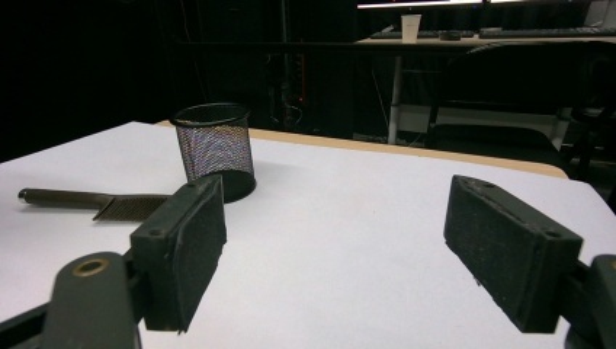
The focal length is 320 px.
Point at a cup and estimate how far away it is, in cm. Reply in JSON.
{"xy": [211, 124], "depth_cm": 32.1}
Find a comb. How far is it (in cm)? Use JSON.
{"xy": [131, 207], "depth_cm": 35.1}
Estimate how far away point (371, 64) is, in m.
2.003
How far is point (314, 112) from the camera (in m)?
2.155
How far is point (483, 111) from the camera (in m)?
1.540
